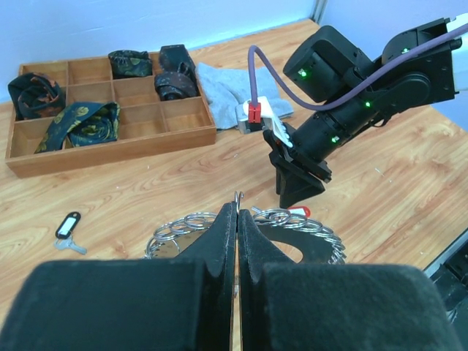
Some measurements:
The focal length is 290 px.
- Tell me if the cloth at (38, 96) is wider than 0.04 m. Return a boolean.
= True
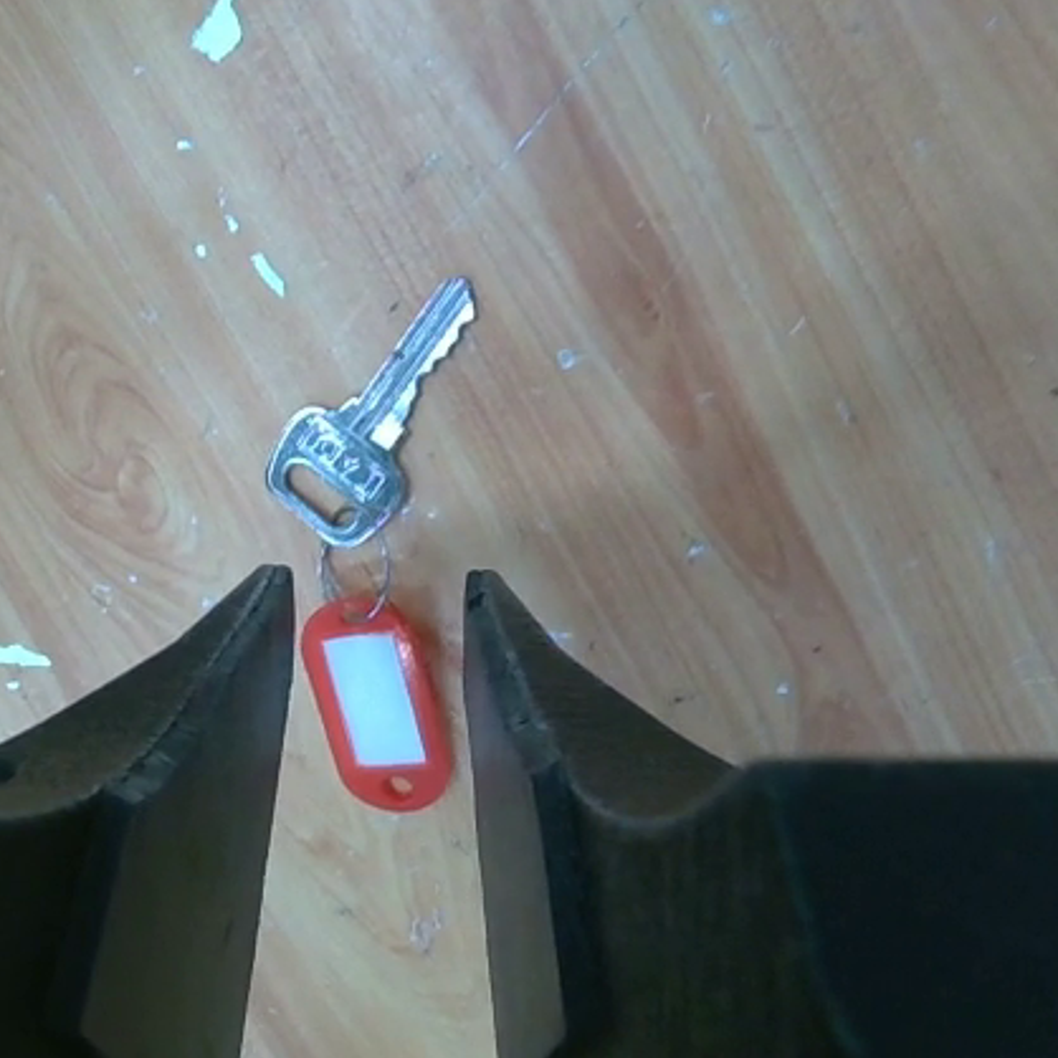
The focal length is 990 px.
- Tell me if the red-tagged key at (365, 661) is wider than 0.05 m. Return a boolean.
= False
